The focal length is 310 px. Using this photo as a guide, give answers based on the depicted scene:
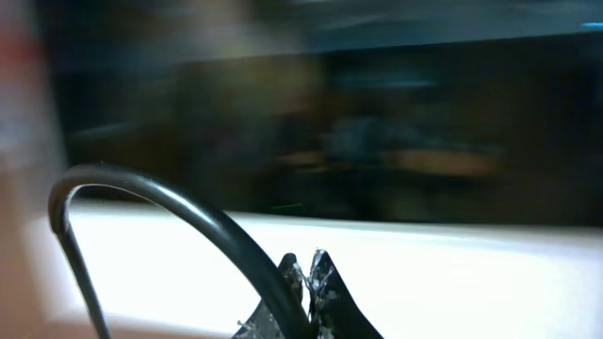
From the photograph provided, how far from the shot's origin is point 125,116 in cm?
86.5

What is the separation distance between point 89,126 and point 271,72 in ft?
1.913

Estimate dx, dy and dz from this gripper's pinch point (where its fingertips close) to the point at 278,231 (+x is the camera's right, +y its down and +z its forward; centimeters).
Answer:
(-5.4, 13.2, 71.9)

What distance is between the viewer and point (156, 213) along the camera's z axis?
88.2cm

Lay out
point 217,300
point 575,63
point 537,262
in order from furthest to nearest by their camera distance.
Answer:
point 217,300
point 537,262
point 575,63

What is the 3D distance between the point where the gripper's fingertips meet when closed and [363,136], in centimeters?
68.4

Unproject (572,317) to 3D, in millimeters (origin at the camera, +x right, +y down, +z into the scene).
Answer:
(659, 361, 732)

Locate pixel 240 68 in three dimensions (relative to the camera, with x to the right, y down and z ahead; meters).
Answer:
(-0.146, -0.251, 0.767)

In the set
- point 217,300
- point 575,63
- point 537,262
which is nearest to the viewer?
point 575,63

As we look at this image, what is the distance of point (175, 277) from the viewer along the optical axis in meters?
0.909

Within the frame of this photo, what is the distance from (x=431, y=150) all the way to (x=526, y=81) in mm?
234

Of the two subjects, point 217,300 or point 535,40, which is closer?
point 535,40

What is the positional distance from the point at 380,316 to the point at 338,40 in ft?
2.360

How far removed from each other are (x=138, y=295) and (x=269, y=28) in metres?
0.883

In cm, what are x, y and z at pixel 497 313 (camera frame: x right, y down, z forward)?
(50.3, 36.6, 76.4)

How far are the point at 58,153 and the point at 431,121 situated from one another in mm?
1080

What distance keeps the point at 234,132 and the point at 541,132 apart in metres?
0.718

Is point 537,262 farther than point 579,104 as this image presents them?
Yes

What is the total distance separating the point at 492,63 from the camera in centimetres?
65.0

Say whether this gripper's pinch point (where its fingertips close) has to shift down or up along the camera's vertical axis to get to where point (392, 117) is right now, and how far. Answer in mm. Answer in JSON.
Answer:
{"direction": "up", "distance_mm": 156}

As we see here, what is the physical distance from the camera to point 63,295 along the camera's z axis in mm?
1057

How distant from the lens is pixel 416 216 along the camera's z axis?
2.524 ft

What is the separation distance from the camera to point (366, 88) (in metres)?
0.721

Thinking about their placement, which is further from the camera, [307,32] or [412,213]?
[412,213]

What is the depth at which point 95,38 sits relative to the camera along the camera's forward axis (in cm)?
81.9

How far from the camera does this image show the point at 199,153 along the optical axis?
84.8 cm

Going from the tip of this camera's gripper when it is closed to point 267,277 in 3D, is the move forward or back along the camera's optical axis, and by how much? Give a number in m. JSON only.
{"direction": "back", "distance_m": 0.027}
